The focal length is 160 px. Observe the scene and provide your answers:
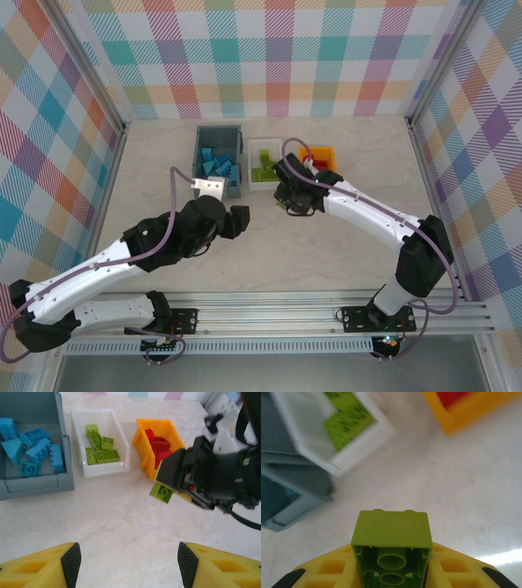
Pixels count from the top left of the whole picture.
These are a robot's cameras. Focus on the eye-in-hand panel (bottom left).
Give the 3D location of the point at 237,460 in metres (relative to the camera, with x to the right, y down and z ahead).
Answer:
(0.113, -0.031, 0.163)

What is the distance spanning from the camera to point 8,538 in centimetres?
31.0

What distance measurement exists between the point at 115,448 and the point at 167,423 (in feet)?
0.606

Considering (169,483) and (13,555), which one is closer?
(169,483)

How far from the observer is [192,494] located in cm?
20.1

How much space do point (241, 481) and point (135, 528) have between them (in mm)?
270

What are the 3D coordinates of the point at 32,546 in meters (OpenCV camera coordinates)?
(-0.190, 0.111, 0.314)

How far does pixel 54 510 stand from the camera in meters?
0.357

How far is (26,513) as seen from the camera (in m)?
0.339

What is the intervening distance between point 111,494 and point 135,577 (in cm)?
19.8

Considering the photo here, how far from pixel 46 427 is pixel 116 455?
0.711ft

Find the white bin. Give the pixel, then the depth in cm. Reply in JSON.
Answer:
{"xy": [106, 469], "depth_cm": 40.2}

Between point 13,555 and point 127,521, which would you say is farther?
point 127,521

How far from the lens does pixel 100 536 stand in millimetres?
359

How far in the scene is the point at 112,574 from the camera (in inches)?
12.95

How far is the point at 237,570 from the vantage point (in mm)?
65

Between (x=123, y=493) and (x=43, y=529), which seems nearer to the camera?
(x=43, y=529)

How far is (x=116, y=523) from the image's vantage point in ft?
1.250
